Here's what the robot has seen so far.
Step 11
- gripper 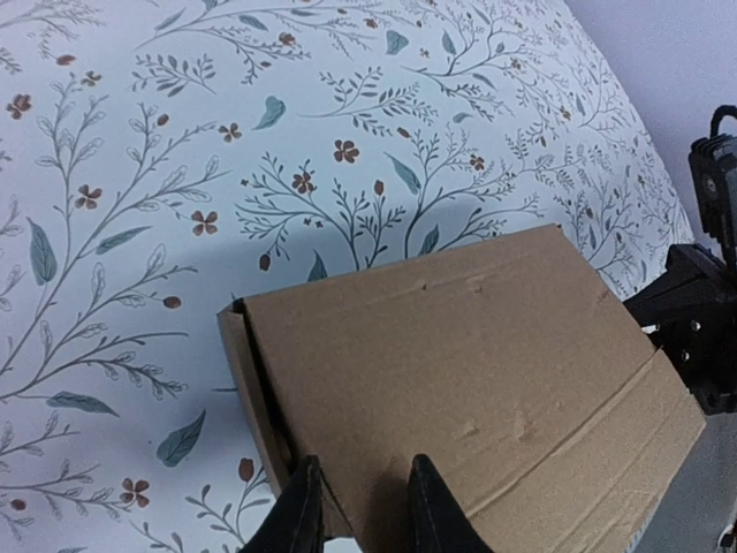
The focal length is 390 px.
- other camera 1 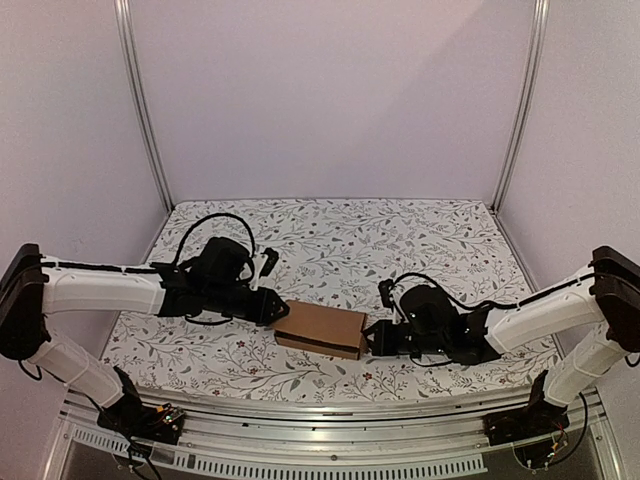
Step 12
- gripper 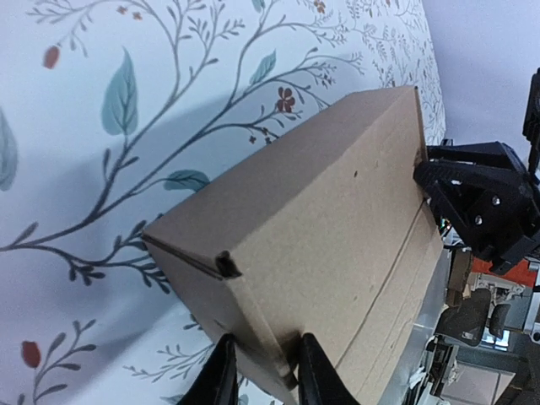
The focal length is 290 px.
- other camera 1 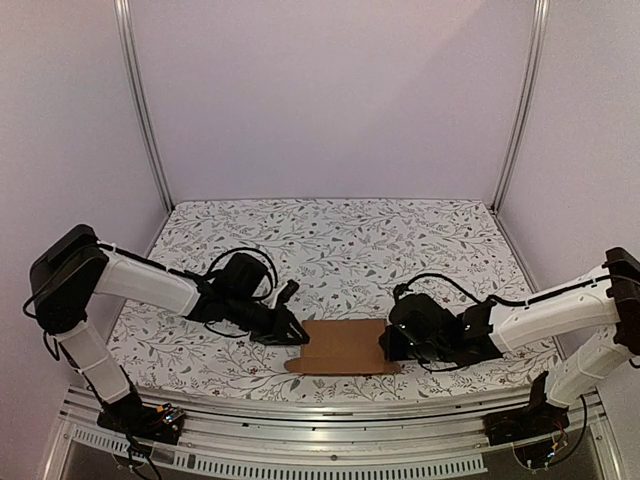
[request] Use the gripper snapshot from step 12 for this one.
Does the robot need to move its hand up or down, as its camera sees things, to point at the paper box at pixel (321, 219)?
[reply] Up
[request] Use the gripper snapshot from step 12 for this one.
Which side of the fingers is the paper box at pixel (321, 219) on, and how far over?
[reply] Right 0.7 inches
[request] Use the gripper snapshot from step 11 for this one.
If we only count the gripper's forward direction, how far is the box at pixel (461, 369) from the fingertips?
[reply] 1.5 inches
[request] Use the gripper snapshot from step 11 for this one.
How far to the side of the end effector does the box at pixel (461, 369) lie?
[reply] Right 1.2 inches
